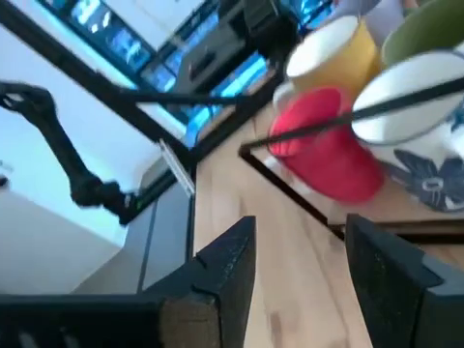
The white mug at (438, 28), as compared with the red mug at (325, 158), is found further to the right in the image.
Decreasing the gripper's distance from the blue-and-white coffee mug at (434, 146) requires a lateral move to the right.
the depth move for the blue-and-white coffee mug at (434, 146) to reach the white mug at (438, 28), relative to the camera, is farther
